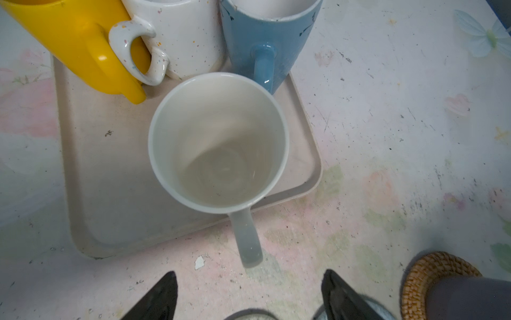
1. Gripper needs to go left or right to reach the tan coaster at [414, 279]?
Right.
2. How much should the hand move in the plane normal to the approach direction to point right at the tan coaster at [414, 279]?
Right 182 millimetres, then down 94 millimetres.
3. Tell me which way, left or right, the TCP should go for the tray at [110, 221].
Left.
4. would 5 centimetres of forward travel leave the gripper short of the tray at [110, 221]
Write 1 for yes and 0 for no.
1
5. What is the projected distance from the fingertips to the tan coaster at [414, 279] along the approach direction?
Around 62 millimetres.
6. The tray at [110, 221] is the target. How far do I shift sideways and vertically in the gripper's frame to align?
Left 144 millimetres, then down 39 millimetres.
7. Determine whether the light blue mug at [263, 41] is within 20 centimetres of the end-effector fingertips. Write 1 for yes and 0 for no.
1
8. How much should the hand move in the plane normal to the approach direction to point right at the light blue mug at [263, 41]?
Right 12 millimetres, then up 110 millimetres.
